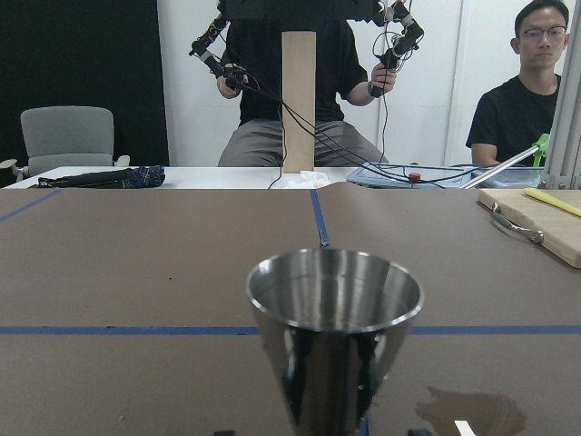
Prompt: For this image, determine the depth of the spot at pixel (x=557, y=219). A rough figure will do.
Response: about 48 cm

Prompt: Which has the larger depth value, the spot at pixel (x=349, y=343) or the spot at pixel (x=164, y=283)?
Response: the spot at pixel (x=164, y=283)

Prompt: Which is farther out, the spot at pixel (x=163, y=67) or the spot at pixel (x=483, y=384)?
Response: the spot at pixel (x=163, y=67)

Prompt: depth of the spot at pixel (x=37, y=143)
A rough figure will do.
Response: about 215 cm

